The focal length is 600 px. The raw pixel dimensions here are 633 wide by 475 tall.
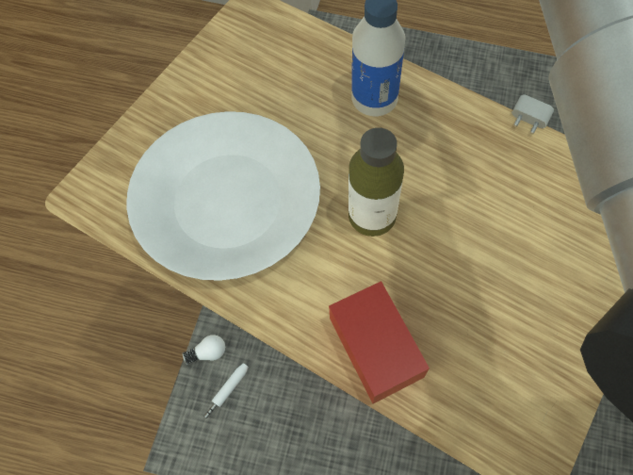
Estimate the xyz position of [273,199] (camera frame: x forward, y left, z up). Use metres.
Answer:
(0.614, 0.043, 0.039)

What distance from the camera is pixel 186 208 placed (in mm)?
613

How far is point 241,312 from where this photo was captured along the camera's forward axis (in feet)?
1.869

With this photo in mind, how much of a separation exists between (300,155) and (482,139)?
0.648ft

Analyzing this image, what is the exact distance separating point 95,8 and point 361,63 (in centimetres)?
126.3

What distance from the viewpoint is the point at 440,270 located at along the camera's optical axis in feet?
1.897

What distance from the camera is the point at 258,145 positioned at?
63.4cm

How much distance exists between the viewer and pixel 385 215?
0.558 metres

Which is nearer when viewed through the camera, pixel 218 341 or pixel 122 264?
pixel 218 341

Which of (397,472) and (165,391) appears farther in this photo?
(165,391)

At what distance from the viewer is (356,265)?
584 millimetres

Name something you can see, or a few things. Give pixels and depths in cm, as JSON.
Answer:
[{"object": "bulb", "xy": [205, 350], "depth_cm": 53.6}, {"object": "bottle", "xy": [375, 183], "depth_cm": 50.8}, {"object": "plug", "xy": [228, 387], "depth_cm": 53.3}]

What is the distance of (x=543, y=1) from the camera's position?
12.45 inches

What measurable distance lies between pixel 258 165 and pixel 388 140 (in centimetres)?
18.5

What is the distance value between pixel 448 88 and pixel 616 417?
37.8cm

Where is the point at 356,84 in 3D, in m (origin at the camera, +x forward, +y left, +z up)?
(0.625, -0.042, 0.159)

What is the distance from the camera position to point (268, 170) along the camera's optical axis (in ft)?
2.061

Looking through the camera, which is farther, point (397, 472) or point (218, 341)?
point (218, 341)
